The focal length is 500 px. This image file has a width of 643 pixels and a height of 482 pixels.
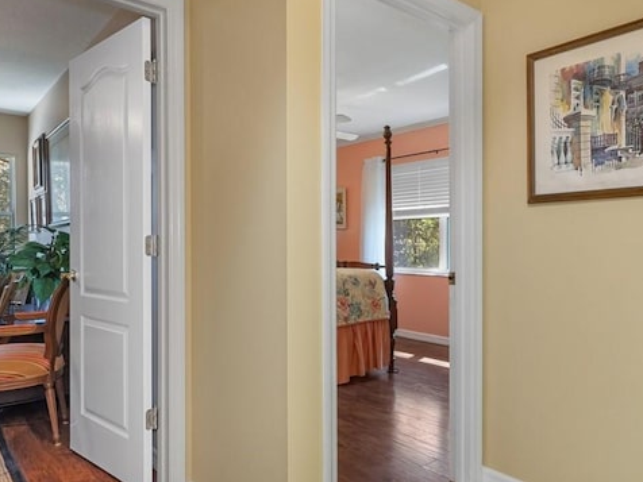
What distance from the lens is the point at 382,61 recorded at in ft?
12.2

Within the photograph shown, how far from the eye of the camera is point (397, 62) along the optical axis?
3.73 meters

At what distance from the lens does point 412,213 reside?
228 inches

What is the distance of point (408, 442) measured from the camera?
106 inches

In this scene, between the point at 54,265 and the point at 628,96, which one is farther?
the point at 54,265

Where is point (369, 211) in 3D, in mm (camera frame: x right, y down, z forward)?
(582, -358, 6081)

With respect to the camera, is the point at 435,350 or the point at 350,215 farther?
the point at 350,215

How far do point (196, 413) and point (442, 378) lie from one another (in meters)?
2.47

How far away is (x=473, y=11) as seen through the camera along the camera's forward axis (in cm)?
216

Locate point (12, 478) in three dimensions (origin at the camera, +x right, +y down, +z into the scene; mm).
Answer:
(-1422, 1096, 2305)

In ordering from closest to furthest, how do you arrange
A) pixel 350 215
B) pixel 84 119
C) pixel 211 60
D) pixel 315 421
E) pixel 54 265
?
pixel 315 421 → pixel 211 60 → pixel 84 119 → pixel 54 265 → pixel 350 215

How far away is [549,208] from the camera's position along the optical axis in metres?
1.96

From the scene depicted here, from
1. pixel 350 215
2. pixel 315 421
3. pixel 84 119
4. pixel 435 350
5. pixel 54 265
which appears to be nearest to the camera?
pixel 315 421

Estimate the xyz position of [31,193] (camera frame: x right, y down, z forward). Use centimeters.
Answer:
(-296, -48, 517)

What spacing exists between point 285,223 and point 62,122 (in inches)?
127

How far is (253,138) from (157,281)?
759mm

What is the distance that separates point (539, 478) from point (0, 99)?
539 cm

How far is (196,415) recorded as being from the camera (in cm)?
204

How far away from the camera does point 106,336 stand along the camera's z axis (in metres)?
2.26

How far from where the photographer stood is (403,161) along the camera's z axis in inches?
232

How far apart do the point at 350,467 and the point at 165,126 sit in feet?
5.80

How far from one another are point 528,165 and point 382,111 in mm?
3251

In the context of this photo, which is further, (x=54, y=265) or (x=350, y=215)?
(x=350, y=215)
